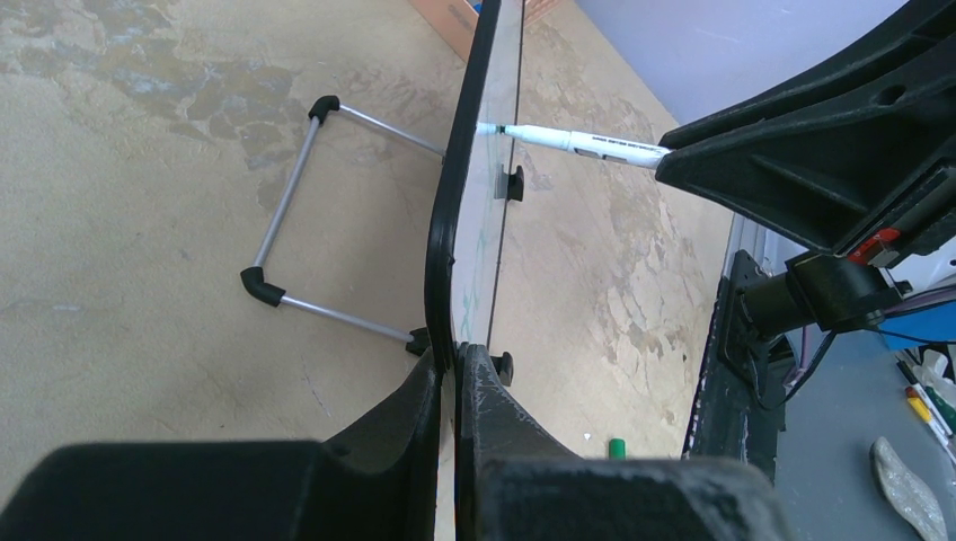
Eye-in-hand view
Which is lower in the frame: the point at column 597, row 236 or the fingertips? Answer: the fingertips
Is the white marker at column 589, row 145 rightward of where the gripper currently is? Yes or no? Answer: yes
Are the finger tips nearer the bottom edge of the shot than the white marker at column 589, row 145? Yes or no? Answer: yes
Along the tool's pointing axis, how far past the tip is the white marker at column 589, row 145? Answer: approximately 105 mm
